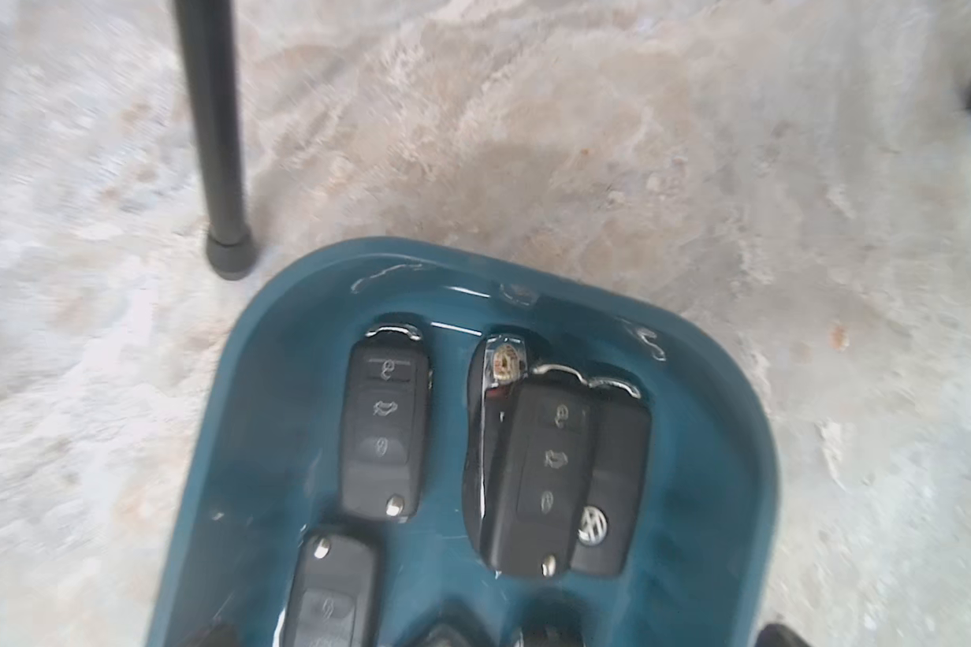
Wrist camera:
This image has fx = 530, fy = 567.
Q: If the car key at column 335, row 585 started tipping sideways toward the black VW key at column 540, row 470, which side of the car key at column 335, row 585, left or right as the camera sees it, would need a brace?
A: right
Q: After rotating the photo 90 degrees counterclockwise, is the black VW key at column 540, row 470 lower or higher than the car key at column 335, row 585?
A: higher
